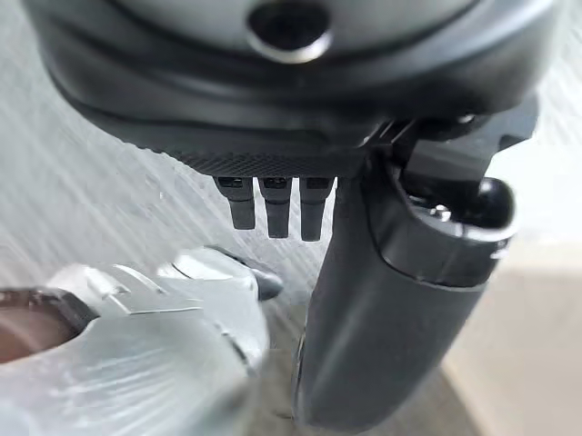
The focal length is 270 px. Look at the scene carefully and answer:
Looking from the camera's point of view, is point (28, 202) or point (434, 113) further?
point (28, 202)

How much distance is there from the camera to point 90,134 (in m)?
0.563

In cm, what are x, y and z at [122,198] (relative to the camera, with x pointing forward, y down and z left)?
(56.7, -6.1, 37.3)

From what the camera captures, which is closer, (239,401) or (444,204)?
(444,204)

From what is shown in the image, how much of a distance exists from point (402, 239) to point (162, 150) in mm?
60

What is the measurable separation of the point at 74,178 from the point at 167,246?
229 mm

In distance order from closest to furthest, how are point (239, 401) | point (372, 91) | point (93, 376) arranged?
point (372, 91) → point (93, 376) → point (239, 401)

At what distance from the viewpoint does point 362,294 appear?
7.9cm

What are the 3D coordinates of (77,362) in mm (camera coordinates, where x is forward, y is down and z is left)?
(134, 66, 110)

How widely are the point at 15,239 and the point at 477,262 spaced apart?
2.550ft

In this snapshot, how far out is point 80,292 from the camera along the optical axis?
0.208m

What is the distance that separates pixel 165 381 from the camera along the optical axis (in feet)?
0.504

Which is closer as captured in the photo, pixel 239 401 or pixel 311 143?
pixel 311 143

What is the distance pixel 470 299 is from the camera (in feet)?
0.242

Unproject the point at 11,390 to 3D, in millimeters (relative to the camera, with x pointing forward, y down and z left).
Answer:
(111, 67, 122)

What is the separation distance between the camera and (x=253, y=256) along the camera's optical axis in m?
0.597

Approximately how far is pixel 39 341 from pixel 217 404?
0.105 m

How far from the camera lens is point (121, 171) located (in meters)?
0.568

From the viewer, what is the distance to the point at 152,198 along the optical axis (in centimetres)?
57.4

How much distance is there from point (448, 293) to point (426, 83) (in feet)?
0.165

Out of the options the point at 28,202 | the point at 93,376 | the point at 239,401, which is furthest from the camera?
the point at 28,202

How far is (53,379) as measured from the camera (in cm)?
12.4

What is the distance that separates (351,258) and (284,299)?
1.798 ft
